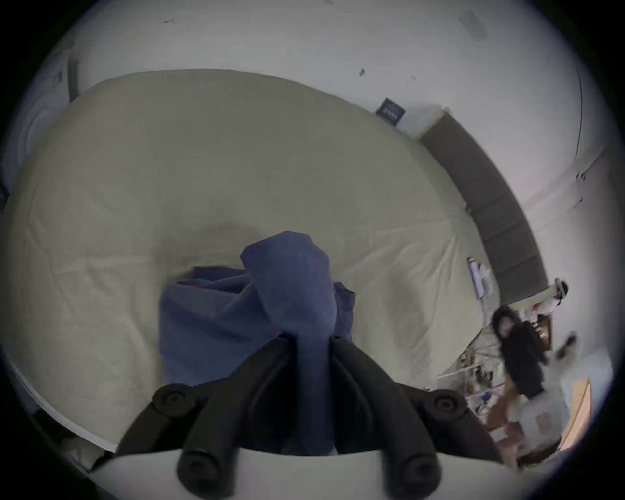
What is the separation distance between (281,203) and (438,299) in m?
0.404

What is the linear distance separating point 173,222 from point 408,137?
1.176 metres

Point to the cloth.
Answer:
(291,287)

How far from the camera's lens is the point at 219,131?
0.289m

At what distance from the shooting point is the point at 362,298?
0.274 meters

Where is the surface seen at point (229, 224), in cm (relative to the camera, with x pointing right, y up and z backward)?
(-11.0, 3.6, -22.9)

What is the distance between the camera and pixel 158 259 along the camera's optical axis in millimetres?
171

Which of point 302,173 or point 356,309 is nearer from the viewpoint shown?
point 356,309

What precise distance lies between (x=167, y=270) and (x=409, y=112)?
1368 millimetres

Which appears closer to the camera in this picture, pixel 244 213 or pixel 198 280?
pixel 198 280

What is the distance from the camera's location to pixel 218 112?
31.5cm

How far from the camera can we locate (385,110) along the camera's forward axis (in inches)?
33.37

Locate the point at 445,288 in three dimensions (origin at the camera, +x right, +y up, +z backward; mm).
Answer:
(346, -98, -396)

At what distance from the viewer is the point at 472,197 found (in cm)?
67.8

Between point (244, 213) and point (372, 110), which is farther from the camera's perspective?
point (372, 110)

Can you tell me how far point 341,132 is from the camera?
0.486 m

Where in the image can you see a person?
[521, 358]

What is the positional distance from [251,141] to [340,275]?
12.01 inches

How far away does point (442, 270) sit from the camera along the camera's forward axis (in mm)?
415
